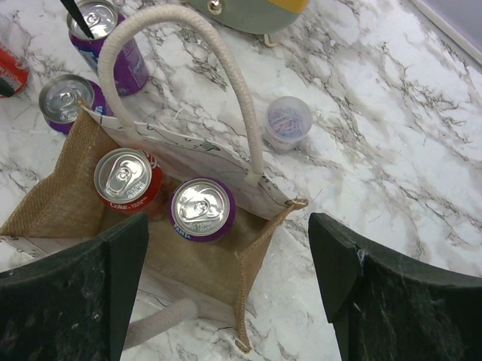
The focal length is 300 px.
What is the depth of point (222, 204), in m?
0.280
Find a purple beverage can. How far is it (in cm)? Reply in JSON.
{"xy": [101, 15], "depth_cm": 31.8}
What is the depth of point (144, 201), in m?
0.283
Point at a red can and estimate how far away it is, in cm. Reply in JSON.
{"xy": [13, 71], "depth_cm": 38.6}
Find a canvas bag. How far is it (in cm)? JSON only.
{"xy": [212, 274], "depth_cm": 37.1}
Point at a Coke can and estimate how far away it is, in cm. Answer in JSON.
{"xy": [131, 182], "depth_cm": 27.7}
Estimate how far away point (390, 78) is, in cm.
44.7
